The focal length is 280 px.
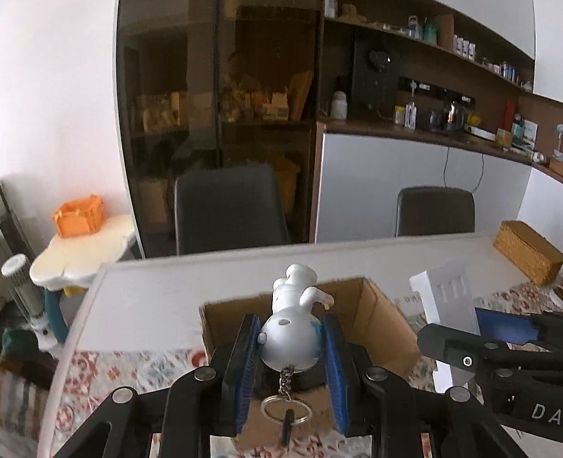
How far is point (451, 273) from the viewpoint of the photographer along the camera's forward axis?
14.2cm

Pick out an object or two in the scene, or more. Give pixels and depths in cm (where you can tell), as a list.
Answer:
- dark glass-fronted cabinet (221, 94)
- small cream side table (81, 257): 108.8 cm
- orange crate (78, 217): 120.6 cm

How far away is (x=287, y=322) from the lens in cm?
10.5

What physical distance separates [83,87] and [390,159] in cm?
164.8

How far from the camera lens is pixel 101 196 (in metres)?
1.405

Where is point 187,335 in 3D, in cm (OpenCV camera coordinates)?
(-17.4, 19.3, 46.3)

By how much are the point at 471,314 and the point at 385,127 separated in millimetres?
1252

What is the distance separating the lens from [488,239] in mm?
803

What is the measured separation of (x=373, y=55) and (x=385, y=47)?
114 millimetres

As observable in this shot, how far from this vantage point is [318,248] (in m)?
0.731

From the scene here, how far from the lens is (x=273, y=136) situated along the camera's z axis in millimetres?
1226

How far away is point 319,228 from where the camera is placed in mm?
1248

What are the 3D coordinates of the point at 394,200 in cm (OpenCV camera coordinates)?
(53.3, -14.4, 123.6)

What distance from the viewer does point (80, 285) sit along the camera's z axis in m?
0.993

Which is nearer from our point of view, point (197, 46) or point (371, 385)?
point (371, 385)

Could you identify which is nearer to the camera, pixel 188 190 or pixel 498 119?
pixel 188 190

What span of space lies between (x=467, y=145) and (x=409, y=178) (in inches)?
16.06

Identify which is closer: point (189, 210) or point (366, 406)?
point (366, 406)
